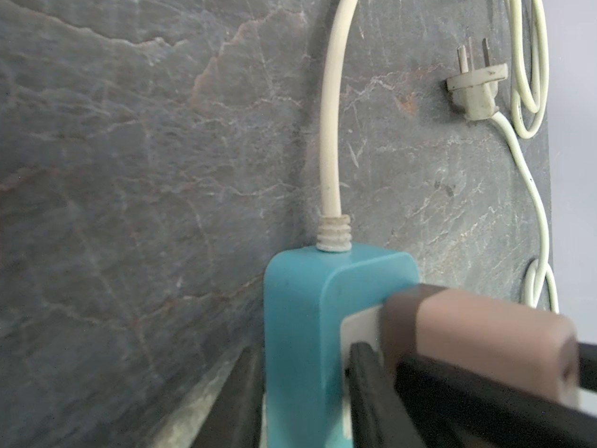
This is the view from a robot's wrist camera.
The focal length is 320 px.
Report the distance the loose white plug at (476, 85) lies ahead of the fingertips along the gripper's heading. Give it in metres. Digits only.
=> 0.128
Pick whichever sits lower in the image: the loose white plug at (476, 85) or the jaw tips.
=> the jaw tips
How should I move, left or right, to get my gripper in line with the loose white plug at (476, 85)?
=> right
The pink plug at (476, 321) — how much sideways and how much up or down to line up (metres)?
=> 0.047 to the right, 0.021 up
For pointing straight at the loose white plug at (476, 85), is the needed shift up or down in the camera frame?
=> up
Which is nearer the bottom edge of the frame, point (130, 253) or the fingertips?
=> the fingertips
